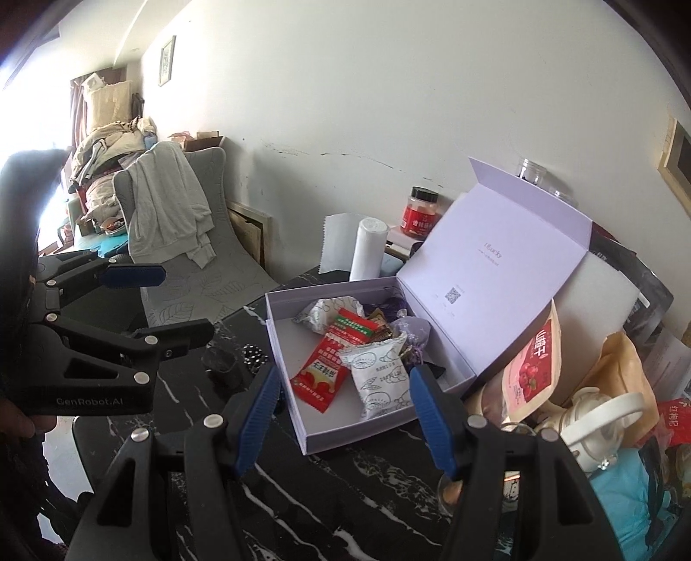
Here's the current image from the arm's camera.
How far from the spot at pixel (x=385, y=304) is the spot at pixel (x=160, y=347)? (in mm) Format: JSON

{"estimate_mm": 401}

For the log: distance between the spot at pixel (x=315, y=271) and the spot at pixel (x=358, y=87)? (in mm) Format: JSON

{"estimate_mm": 495}

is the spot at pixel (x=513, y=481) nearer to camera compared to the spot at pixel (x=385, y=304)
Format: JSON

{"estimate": true}

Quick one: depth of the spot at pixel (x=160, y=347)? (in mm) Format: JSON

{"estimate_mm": 111}

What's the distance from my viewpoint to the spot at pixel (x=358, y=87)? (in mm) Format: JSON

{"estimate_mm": 519}

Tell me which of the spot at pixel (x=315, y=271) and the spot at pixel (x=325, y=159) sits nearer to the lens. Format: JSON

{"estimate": "spot at pixel (x=315, y=271)"}

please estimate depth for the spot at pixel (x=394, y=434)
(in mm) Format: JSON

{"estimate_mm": 292}

